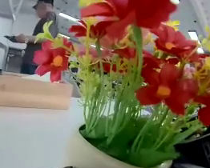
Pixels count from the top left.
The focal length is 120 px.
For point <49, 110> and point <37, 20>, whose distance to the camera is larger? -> point <37, 20>
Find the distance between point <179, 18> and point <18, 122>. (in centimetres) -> 367 centimetres
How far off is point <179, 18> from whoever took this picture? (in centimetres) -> 267 centimetres
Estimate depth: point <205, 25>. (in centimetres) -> 214 centimetres
